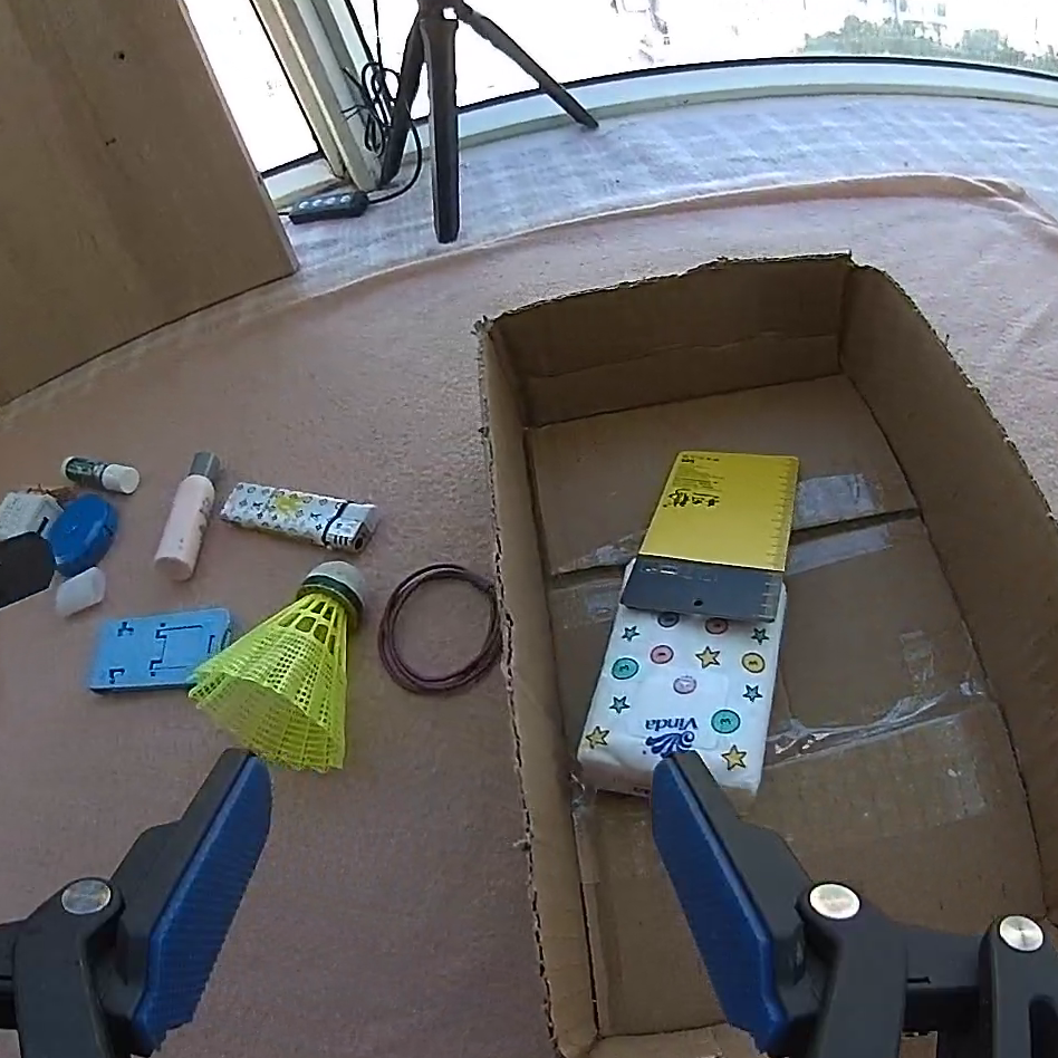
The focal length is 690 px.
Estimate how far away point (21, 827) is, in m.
0.272
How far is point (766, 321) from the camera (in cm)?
25.5
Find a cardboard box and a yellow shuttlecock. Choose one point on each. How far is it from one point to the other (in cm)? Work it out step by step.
Cardboard box: pixel (953, 746), depth ≈ 18.0 cm
Yellow shuttlecock: pixel (277, 685), depth ≈ 21.4 cm
Offset across the image ≈ 22.2 cm
Depth offset = 21.4 - 18.0 = 3.4 cm
Distance = sqrt(offset across the image^2 + depth offset^2) = sqrt(22.2^2 + 3.4^2) = 22.5 cm
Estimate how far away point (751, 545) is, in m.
0.215
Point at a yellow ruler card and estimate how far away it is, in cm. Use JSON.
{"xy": [723, 505], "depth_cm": 23.4}
